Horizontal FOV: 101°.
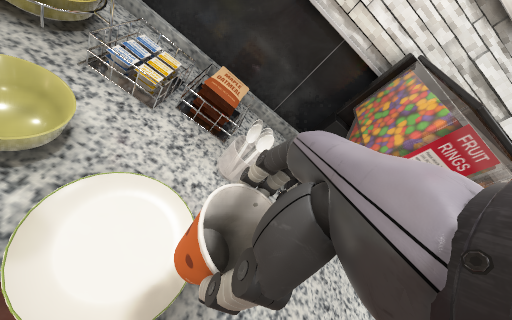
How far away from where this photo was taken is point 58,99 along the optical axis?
335 millimetres

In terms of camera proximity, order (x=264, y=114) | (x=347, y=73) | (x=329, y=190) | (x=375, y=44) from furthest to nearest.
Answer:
1. (x=264, y=114)
2. (x=347, y=73)
3. (x=375, y=44)
4. (x=329, y=190)

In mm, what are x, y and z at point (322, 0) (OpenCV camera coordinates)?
(162, -387, 514)

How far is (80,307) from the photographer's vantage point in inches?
10.07

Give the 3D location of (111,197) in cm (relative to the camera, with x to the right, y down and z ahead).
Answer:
(-23.0, 6.0, 33.7)

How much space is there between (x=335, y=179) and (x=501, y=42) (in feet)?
2.42

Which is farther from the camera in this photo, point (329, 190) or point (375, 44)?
point (375, 44)

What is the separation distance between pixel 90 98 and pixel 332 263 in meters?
0.69

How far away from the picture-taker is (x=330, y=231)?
0.223ft

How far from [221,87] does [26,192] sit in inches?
15.17

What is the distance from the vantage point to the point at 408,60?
0.50 meters

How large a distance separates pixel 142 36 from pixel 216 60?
0.22 m

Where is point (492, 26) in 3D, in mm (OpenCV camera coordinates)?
(539, -304, 482)

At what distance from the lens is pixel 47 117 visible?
13.23 inches

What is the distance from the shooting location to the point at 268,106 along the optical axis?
2.403ft

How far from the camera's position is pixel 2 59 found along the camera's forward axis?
0.963 ft

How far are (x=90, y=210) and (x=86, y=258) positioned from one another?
6.7 cm

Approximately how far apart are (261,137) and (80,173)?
0.34 m

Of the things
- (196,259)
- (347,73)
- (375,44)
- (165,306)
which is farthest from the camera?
(347,73)

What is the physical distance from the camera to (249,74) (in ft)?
2.21

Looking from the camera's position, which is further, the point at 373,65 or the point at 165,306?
the point at 373,65

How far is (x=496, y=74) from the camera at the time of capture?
52.6 centimetres

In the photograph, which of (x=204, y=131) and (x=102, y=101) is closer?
(x=102, y=101)
